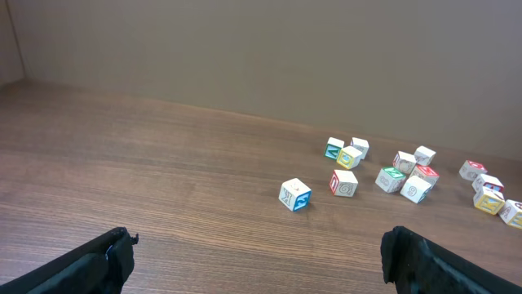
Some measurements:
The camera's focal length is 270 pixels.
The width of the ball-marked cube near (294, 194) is 46 mm.
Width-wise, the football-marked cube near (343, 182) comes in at 40 mm.
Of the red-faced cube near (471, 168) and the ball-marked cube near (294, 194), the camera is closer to the ball-marked cube.
